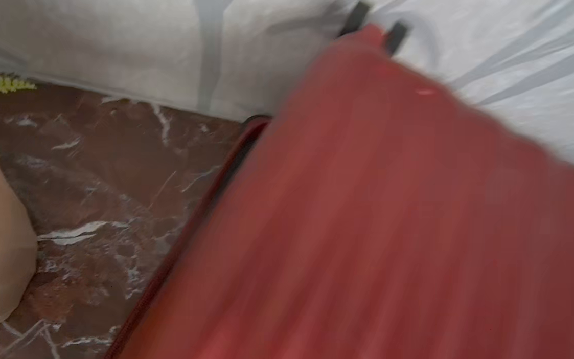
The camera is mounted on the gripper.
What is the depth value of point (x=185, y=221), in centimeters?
Roughly 39.6 centimeters from the viewpoint.
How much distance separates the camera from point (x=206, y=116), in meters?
Depth: 0.463 meters.
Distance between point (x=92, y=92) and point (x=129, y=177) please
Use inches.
About 5.1 inches apart.
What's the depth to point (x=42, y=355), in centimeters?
About 29.6 centimeters.
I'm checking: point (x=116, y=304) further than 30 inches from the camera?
no
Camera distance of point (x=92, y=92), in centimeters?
Maybe 42.6 centimeters.
